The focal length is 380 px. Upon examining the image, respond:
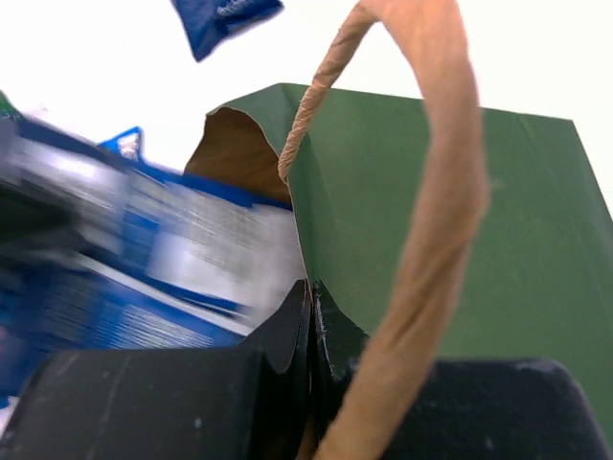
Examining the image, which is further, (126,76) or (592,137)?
(126,76)

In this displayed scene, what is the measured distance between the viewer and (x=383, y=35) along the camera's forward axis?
428mm

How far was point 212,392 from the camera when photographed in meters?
0.032

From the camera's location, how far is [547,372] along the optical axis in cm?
3.3

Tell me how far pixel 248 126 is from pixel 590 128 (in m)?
0.360

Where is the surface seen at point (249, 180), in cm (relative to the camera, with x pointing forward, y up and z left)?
(19.7, 2.9, 3.4)

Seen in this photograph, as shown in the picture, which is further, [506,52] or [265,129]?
[506,52]

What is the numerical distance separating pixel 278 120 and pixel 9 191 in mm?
102

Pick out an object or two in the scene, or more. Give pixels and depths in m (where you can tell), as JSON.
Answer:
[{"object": "tan handle", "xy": [442, 191]}, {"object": "green wall", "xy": [402, 191]}, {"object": "blue-white packet", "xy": [144, 278], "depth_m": 0.164}]

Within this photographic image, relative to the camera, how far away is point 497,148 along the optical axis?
10.37 inches

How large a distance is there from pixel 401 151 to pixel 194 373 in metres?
0.196

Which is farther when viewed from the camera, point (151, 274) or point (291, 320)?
point (151, 274)

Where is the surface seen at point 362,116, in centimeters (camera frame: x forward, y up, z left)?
(20.6, 6.5, -2.6)

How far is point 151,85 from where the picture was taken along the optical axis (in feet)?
1.502

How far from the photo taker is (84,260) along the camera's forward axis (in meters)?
0.156

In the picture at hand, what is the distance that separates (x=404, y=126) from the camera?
215 millimetres

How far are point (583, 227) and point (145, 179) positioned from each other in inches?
11.34

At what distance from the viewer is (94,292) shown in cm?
15.6
